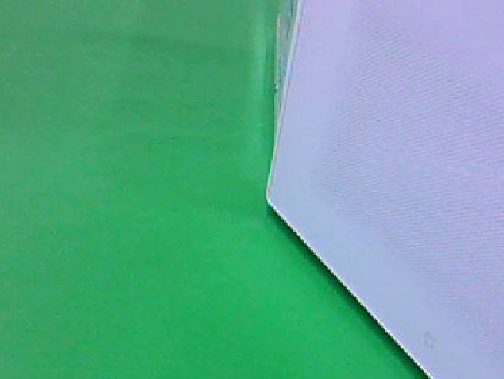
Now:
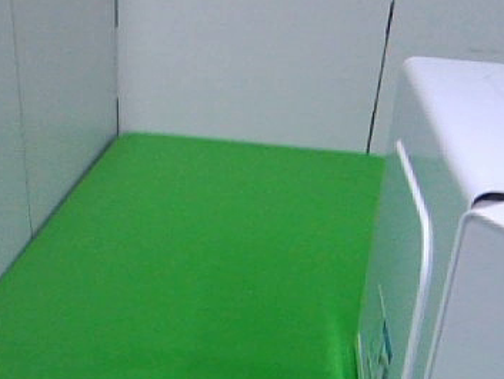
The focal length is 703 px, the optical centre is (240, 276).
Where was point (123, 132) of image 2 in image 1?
out of view
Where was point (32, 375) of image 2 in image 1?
[3, 44]
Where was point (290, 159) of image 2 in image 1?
out of view
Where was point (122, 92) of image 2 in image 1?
out of view
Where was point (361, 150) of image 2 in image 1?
out of view
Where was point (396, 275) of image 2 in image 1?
out of view
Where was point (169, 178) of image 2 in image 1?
out of view
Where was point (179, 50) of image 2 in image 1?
out of view
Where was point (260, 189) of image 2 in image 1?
out of view
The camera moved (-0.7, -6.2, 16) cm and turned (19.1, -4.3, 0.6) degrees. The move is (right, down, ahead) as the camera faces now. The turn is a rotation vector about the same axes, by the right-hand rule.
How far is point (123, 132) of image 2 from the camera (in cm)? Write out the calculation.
Match in image 1: out of view, so can't triangulate
Estimated depth ≈ 105.7 cm
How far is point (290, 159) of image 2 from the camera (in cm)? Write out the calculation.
Match in image 1: out of view, so can't triangulate
Estimated depth ≈ 101.3 cm
